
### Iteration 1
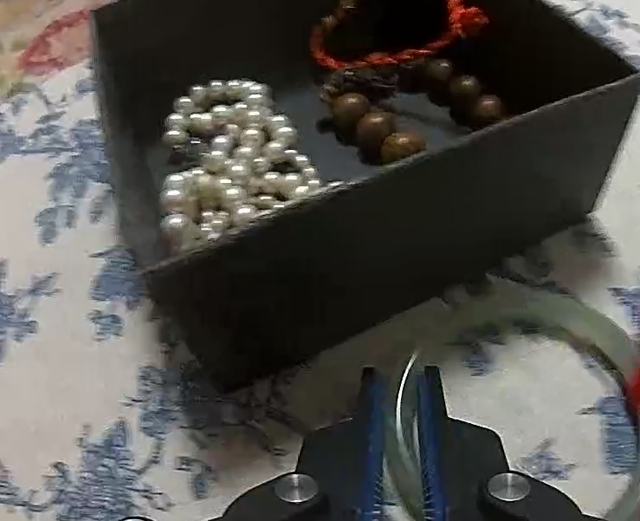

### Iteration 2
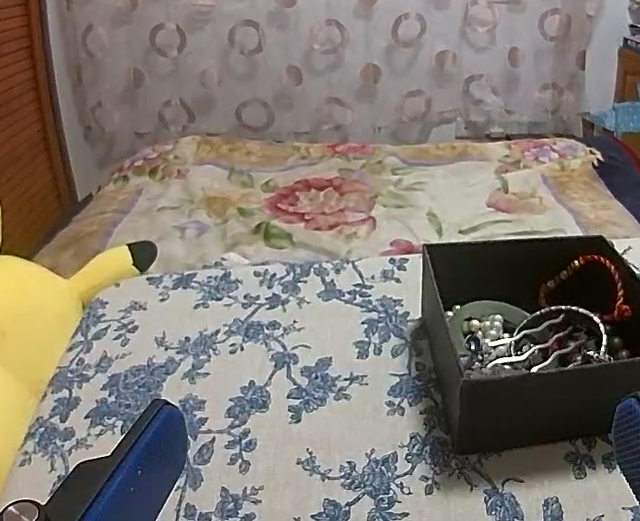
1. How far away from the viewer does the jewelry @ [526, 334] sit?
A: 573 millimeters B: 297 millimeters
B: 297 millimeters
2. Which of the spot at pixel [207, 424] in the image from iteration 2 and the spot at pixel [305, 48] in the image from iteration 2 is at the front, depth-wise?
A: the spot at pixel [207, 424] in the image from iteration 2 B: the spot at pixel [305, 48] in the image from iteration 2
A: the spot at pixel [207, 424] in the image from iteration 2
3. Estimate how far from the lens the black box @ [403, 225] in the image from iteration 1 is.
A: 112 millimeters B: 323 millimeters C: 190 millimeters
A: 112 millimeters
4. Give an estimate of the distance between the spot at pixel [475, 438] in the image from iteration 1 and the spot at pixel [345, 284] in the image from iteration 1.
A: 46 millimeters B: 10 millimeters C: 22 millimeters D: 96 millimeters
A: 46 millimeters
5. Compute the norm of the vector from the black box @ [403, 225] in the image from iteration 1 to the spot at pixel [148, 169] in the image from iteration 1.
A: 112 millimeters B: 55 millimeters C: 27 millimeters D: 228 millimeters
A: 112 millimeters
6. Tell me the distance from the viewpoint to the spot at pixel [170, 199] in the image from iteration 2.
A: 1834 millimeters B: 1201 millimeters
B: 1201 millimeters
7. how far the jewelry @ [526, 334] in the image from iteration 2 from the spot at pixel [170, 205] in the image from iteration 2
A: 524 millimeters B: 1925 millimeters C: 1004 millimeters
C: 1004 millimeters
